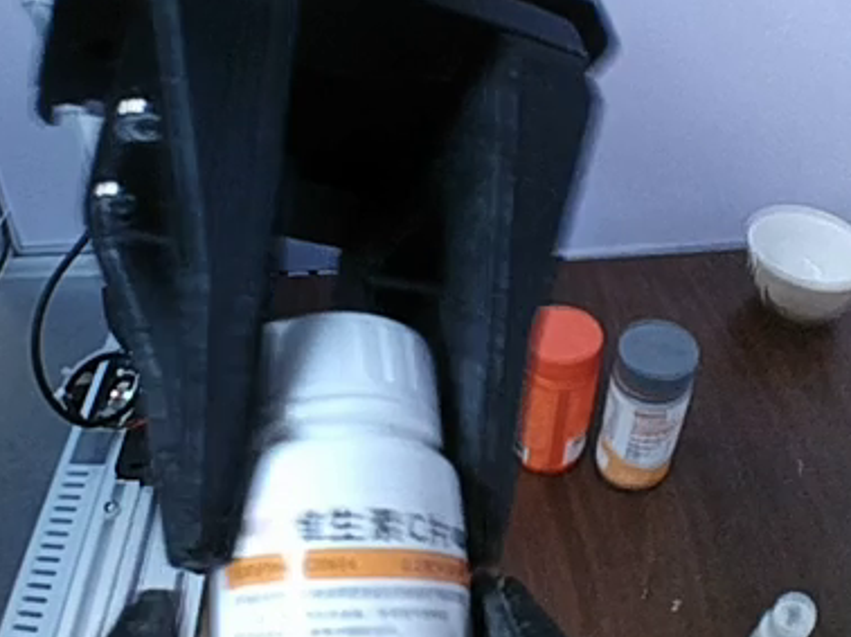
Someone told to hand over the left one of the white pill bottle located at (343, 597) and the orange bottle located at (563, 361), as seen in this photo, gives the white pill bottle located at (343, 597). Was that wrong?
no
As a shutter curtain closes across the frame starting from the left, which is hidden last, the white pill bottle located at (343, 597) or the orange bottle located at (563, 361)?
the orange bottle
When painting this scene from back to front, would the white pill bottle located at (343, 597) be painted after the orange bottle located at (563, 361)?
yes
